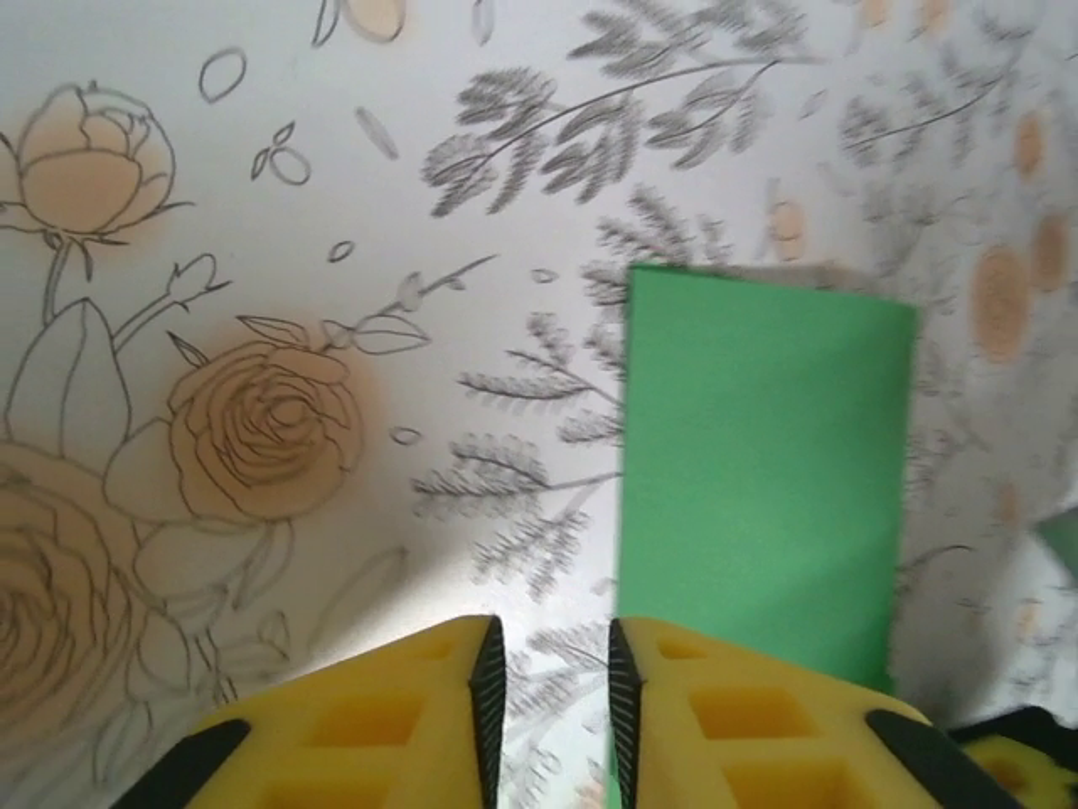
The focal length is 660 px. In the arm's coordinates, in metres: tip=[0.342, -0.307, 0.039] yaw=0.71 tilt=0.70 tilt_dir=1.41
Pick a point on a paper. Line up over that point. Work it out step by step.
Paper: at (768, 391)
Going straight down, the gripper lands at: (480, 601)
Gap right in the picture ≈ 0.075 m
Gap up in the picture ≈ 0.036 m
Picture right, in the arm's axes = (cos(yaw), sin(yaw)) = (cos(0.71), sin(0.71)) = (0.758, 0.652)
Picture up, in the arm's axes = (-sin(yaw), cos(yaw)) = (-0.652, 0.758)
Move = gap right * picture right + gap up * picture up = 0.075 * (0.758, 0.652) + 0.036 * (-0.652, 0.758) = (0.033, 0.076) m
New position = tip + move = (0.342, -0.307) + (0.033, 0.076) = (0.375, -0.231) m
Distance to move = sqrt(0.033^2 + 0.076^2) = 0.083 m
Already lined up (within 0.02 m)? 0.083 >= 0.02, so no
